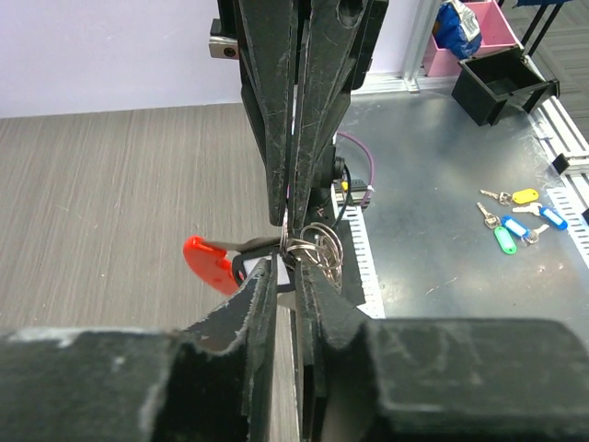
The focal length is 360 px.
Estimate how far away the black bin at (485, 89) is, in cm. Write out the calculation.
Actual size ~ 12.7 cm
Edges: (493, 53), (514, 113)
Size in pixels = sqrt((514 - 493)**2 + (113 - 53)**2) = 64 px
Depth = focal length * actual size / size in pixels = 360 * 12.7 / 64 = 71.4 cm
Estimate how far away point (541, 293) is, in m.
0.543
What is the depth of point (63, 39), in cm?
65.3
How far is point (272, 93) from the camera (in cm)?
12.8
